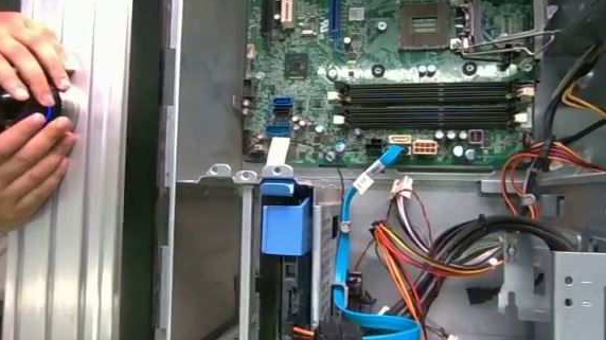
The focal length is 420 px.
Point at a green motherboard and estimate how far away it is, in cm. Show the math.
Pixel: (384, 20)
Endpoints: (248, 42), (533, 42)
Apparent span = 533 - 248 = 285 px
Real span ≈ 24.0 cm
Distance = focal length * real span / apparent span = 420 * 24.0 / 285 = 35.4 cm
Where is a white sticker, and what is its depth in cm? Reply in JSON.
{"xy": [362, 182], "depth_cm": 31.0}
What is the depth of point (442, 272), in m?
0.285
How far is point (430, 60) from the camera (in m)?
0.353
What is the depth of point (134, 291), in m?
0.224
